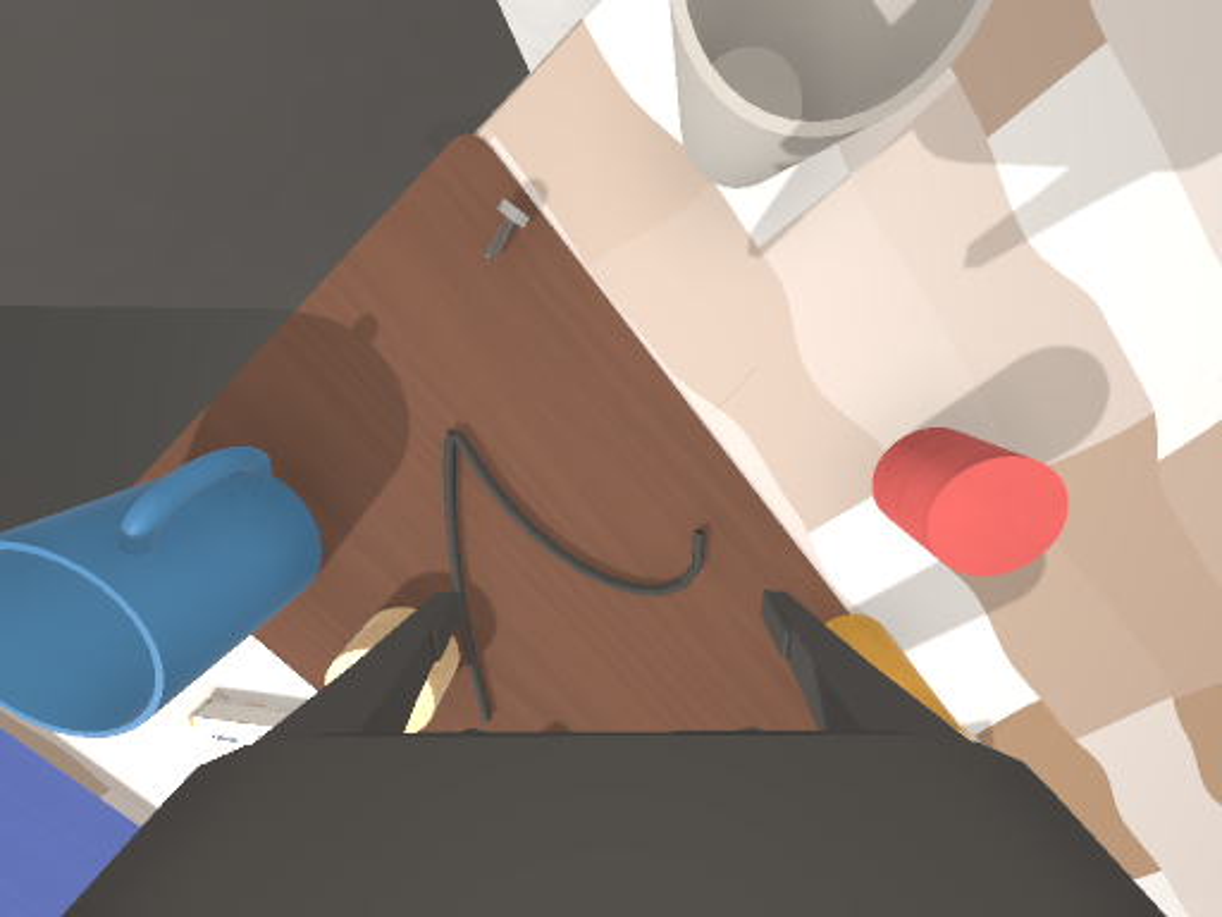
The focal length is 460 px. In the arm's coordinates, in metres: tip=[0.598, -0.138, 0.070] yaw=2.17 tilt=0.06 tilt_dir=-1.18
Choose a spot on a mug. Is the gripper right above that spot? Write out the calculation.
Mug: at (161, 583)
Going straight down, the gripper lands at: (624, 466)
Gap right in the picture ~ -0.168 m
Gap up in the picture ~ -0.022 m
Picture right, in the arm's axes = (cos(yaw), sin(yaw)) = (cos(2.17), sin(2.17)) = (-0.564, 0.826)
Picture up, in the arm's axes = (-sin(yaw), cos(yaw)) = (-0.826, -0.564)
Move = gap right * picture right + gap up * picture up = -0.168 * (-0.564, 0.826) + (-0.022) * (-0.826, -0.564) = (0.113, -0.126) m
Goal = tip + move = (0.598, -0.138) + (0.113, -0.126) = (0.711, -0.264) m
Length of the move = sqrt(0.113**2 + (-0.126)**2) = 0.169 m
Lined up (within 0.02 m)? 0.169 >= 0.02, so no
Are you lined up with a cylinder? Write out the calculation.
Cylinder: at (970, 500)
Going straight down, the gripper lands at: (624, 466)
Gap right in the picture ~ 0.130 m
Gap up in the picture ~ 0.003 m
Picture right, in the arm's axes = (cos(yaw), sin(yaw)) = (cos(2.17), sin(2.17)) = (-0.564, 0.826)
Picture up, in the arm's axes = (-sin(yaw), cos(yaw)) = (-0.826, -0.564)
Move = gap right * picture right + gap up * picture up = 0.130 * (-0.564, 0.826) + 0.003 * (-0.826, -0.564) = (-0.076, 0.106) m
Goal = tip + move = (0.598, -0.138) + (-0.076, 0.106) = (0.522, -0.032) m
Length of the move = sqrt((-0.076)**2 + 0.106**2) = 0.130 m
Lined up (within 0.02 m)? 0.130 >= 0.02, so no
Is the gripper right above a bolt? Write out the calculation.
Bolt: at (507, 228)
Going straight down, the gripper lands at: (624, 466)
Gap right in the picture ~ -0.048 m
Gap up in the picture ~ 0.105 m
Picture right, in the arm's axes = (cos(yaw), sin(yaw)) = (cos(2.17), sin(2.17)) = (-0.564, 0.826)
Picture up, in the arm's axes = (-sin(yaw), cos(yaw)) = (-0.826, -0.564)
Move = gap right * picture right + gap up * picture up = -0.048 * (-0.564, 0.826) + 0.105 * (-0.826, -0.564) = (-0.060, -0.099) m
Goal = tip + move = (0.598, -0.138) + (-0.060, -0.099) = (0.538, -0.237) m
Length of the move = sqrt((-0.060)**2 + (-0.099)**2) = 0.116 m
Lined up (within 0.02 m)? 0.116 >= 0.02, so no
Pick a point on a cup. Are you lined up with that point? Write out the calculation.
Cup: at (803, 75)
Going straight down, the gripper lands at: (624, 466)
Gap right in the picture ~ 0.064 m
Gap up in the picture ~ 0.152 m
Picture right, in the arm's axes = (cos(yaw), sin(yaw)) = (cos(2.17), sin(2.17)) = (-0.564, 0.826)
Picture up, in the arm's axes = (-sin(yaw), cos(yaw)) = (-0.826, -0.564)
Move = gap right * picture right + gap up * picture up = 0.064 * (-0.564, 0.826) + 0.152 * (-0.826, -0.564) = (-0.162, -0.033) m
Goal = tip + move = (0.598, -0.138) + (-0.162, -0.033) = (0.436, -0.171) m
Length of the move = sqrt((-0.162)**2 + (-0.033)**2) = 0.165 m
Lined up (within 0.02 m)? 0.165 >= 0.02, so no
